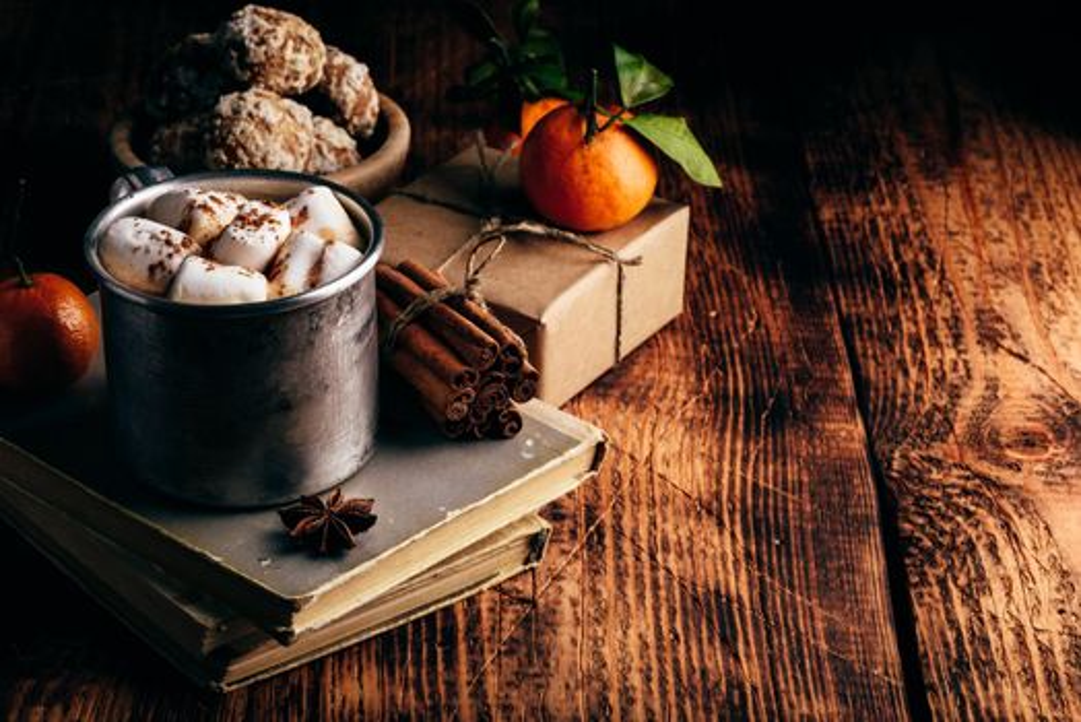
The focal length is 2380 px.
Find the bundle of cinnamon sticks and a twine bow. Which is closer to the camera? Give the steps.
Bundle of cinnamon sticks: pixel (454, 355), depth: about 80.6 cm
Twine bow: pixel (500, 242), depth: about 89.5 cm
Depths: 80.6 < 89.5
Closer to the camera: bundle of cinnamon sticks
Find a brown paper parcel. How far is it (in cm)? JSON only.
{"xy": [547, 269], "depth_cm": 88.8}
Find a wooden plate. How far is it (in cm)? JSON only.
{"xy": [351, 176], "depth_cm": 94.1}
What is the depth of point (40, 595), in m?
0.795
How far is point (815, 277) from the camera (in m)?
0.977
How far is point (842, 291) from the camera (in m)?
0.969
